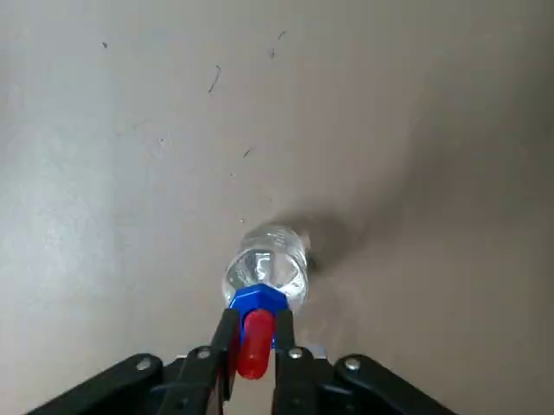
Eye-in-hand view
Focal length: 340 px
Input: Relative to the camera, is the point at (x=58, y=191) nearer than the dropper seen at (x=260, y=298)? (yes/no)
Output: no
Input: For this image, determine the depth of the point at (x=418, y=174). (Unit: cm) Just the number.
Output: 26.0
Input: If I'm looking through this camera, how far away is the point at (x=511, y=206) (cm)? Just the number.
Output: 26.3
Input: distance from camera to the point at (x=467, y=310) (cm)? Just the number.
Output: 28.2
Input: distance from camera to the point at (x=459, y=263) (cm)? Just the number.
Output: 27.3
